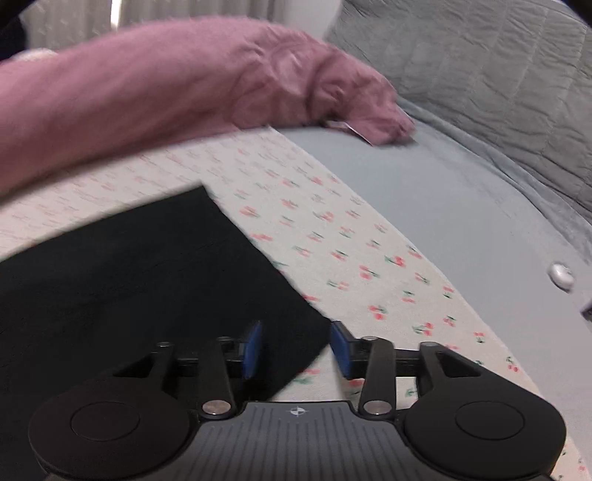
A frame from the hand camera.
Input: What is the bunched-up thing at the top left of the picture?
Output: It is a pink duvet or blanket.
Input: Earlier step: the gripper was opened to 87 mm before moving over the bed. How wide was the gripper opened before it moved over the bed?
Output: It was opened to 87 mm.
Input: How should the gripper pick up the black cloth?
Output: Pinch it gently by a corner.
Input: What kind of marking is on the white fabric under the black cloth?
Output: It has a scattered print of small red and green motifs.
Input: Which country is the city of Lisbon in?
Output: Portugal
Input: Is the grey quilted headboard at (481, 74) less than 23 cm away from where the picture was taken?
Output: Nope.
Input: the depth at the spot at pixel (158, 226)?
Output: 22.4 cm, roughly.
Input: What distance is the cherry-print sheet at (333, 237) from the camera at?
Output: Looks like 25.2 cm.
